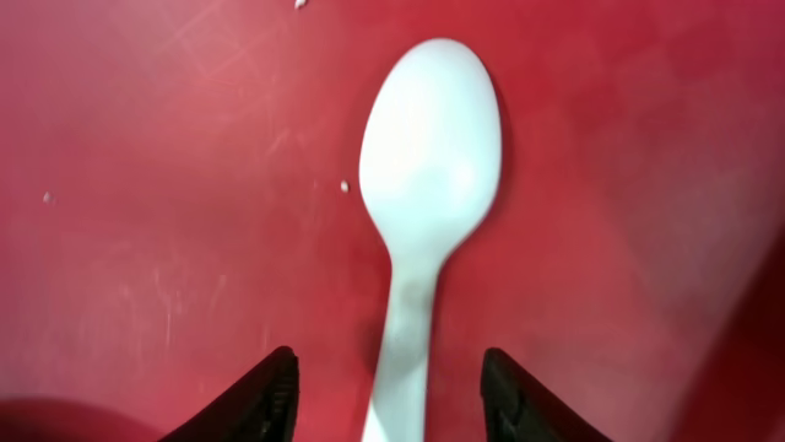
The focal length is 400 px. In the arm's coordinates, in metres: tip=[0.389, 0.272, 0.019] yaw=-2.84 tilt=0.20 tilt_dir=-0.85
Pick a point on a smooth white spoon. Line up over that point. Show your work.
Smooth white spoon: at (429, 161)
Spot straight below the gripper: (394, 325)
Gap right in the image ≈ 0.009 m
Gap up in the image ≈ 0.046 m
Image right, in the arm's axes = (cos(yaw), sin(yaw)) = (cos(-2.84), sin(-2.84)) = (-0.955, -0.297)
Image up, in the arm's axes = (-sin(yaw), cos(yaw)) = (0.297, -0.955)
Move = gap right * image right + gap up * image up = 0.009 * (-0.955, -0.297) + 0.046 * (0.297, -0.955) = (0.005, -0.047) m
Target = tip + move = (0.389, 0.272) + (0.005, -0.047) = (0.394, 0.225) m
Length of the move = sqrt(0.005^2 + (-0.047)^2) = 0.047 m
Lined up before the move (within 0.02 m)? 0.047 >= 0.02, so no
